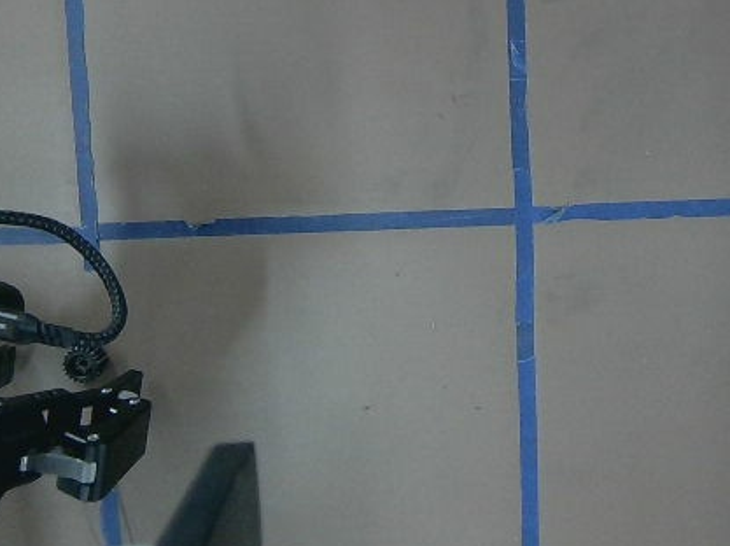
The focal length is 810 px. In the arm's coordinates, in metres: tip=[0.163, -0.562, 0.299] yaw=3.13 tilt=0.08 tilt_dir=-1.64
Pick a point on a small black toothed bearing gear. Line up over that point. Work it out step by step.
Small black toothed bearing gear: at (83, 364)
Spot straight below the gripper: (460, 246)
Gap right in the picture ≈ -0.216 m
Gap up in the picture ≈ -0.063 m
Picture right, in the arm's axes = (cos(yaw), sin(yaw)) = (cos(3.13), sin(3.13)) = (-1.000, 0.012)
Picture up, in the arm's axes = (-sin(yaw), cos(yaw)) = (-0.012, -1.000)
Move = gap right * picture right + gap up * picture up = -0.216 * (-1.000, 0.012) + (-0.063) * (-0.012, -1.000) = (0.217, 0.060) m
Goal = tip + move = (0.163, -0.562) + (0.217, 0.060) = (0.380, -0.502) m
Length of the move = sqrt(0.217^2 + 0.060^2) = 0.225 m
Lined up before the move (within 0.02 m)? 0.225 >= 0.02, so no
